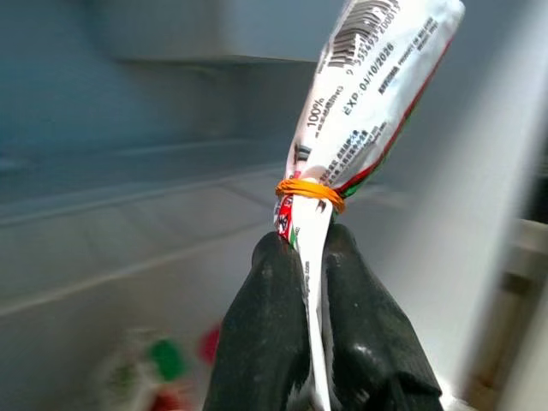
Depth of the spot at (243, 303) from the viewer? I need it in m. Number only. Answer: 0.066
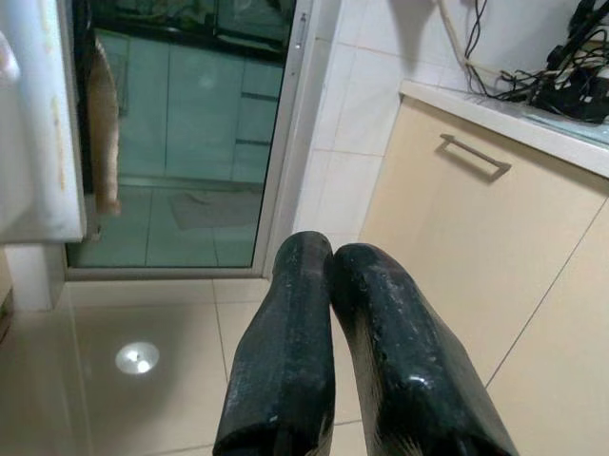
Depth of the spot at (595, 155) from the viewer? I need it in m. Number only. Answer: 0.574
